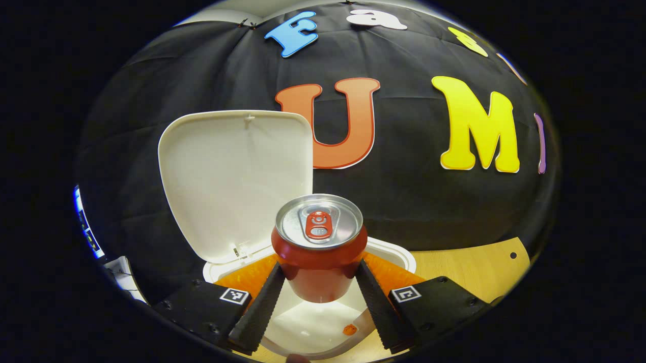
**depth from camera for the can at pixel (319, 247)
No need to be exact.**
8 cm

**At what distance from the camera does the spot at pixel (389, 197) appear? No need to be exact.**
40 cm

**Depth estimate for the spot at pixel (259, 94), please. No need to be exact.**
45 cm

